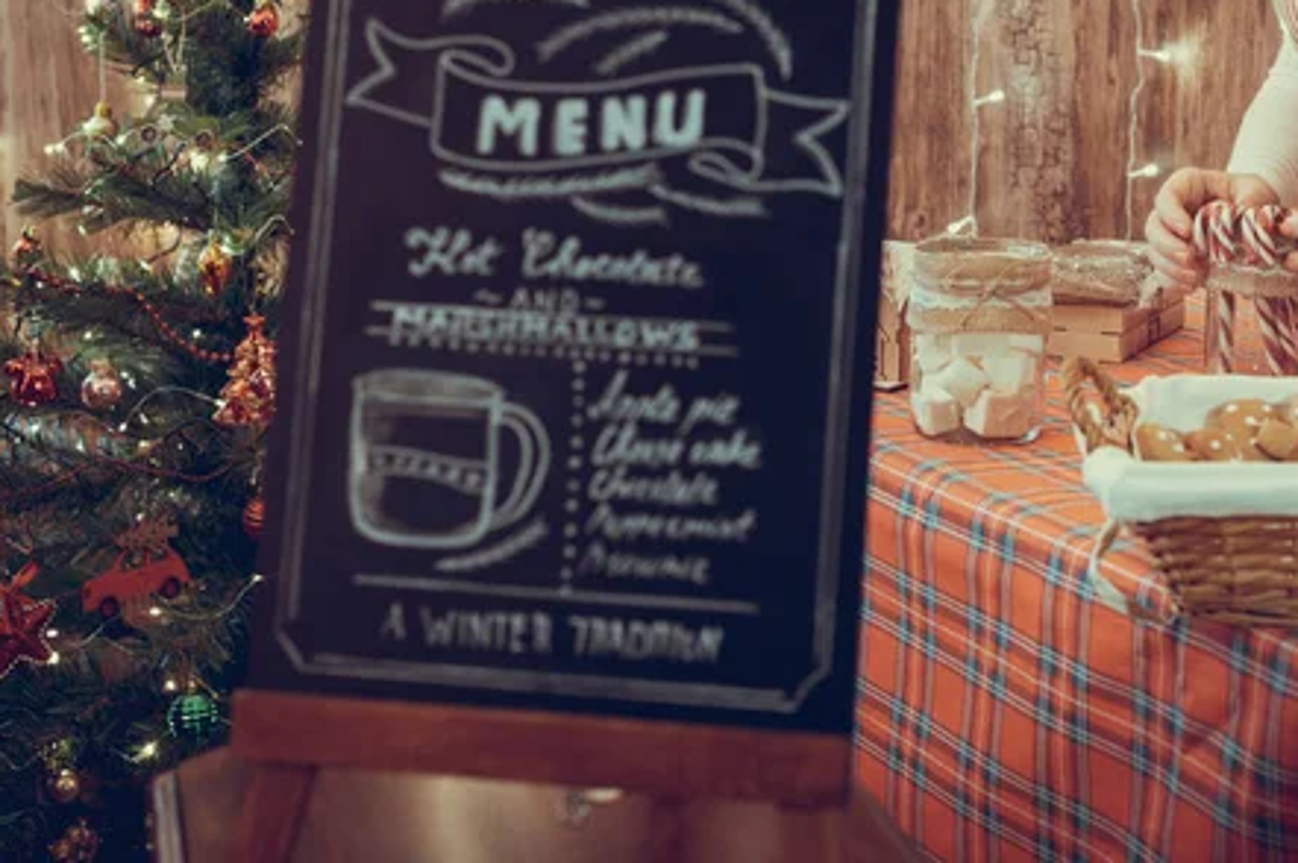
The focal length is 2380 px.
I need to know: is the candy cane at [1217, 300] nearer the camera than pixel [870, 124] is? No
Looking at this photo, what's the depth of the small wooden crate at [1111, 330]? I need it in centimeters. 217cm
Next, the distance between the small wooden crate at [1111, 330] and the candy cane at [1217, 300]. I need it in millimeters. 198mm
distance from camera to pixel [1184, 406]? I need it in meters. 1.70m
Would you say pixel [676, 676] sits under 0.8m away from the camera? No
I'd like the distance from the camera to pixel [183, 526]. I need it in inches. 103in
